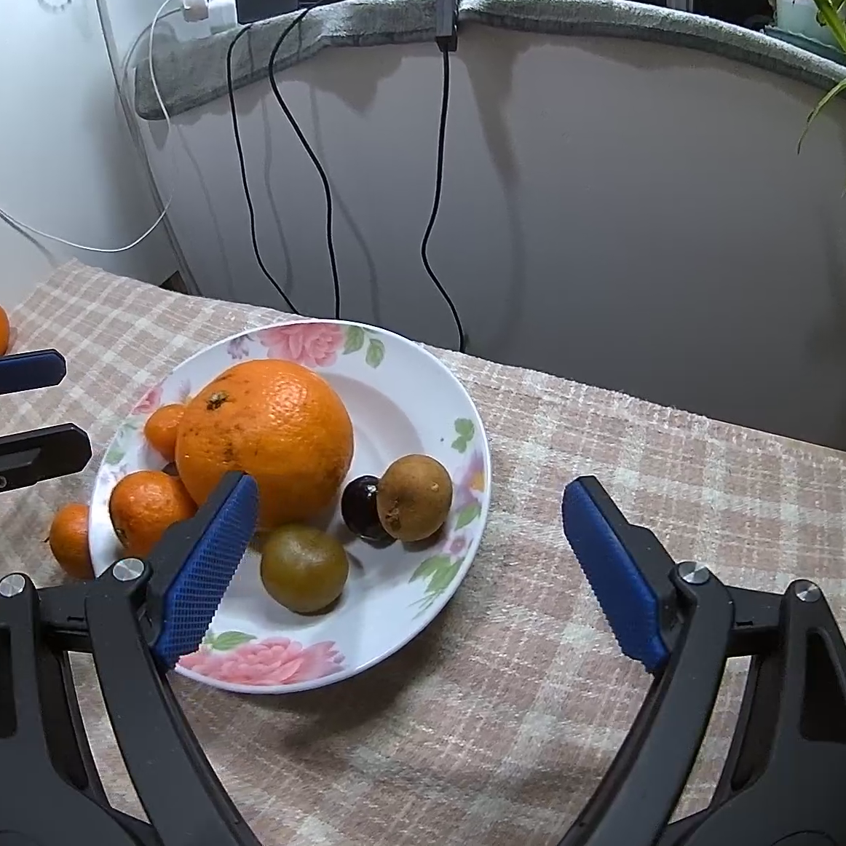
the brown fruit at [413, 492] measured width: 25 mm
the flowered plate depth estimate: 201 mm
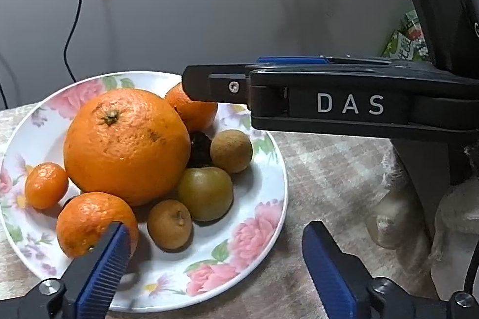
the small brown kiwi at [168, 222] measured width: 24 mm
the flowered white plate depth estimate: 153 mm
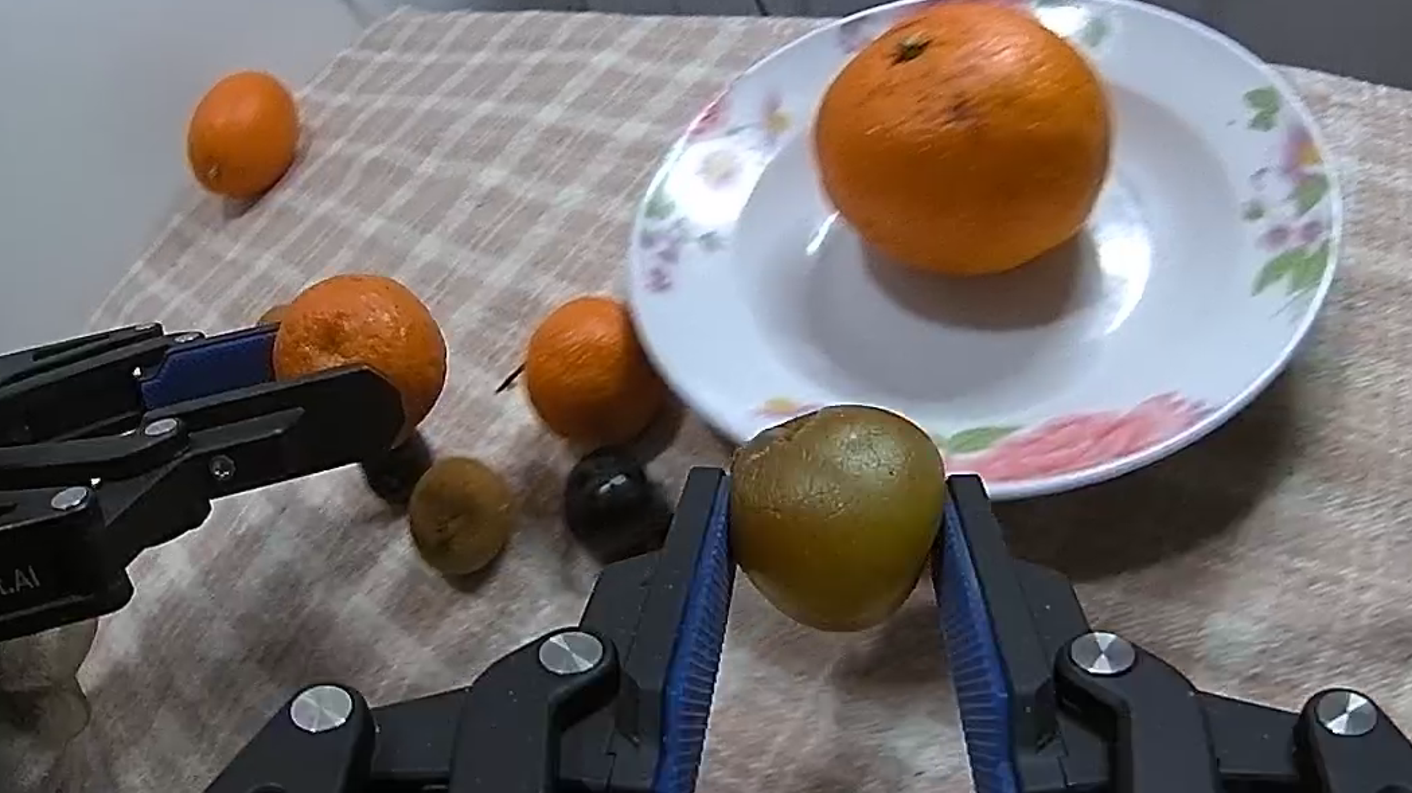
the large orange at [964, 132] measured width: 66 mm
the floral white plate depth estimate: 183 mm
